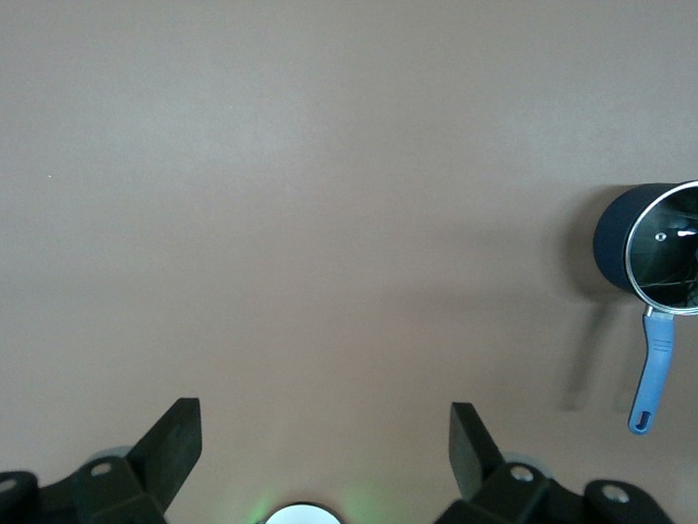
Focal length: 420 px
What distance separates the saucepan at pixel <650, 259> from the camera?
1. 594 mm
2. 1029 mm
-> 1.
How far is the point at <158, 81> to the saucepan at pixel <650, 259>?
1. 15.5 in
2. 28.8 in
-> 2.
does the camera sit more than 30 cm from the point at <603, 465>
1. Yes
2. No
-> 1.
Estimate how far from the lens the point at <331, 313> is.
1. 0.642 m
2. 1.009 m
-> 1.
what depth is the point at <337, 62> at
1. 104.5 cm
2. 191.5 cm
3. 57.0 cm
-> 3.
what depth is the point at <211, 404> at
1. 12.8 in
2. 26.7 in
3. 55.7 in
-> 2.
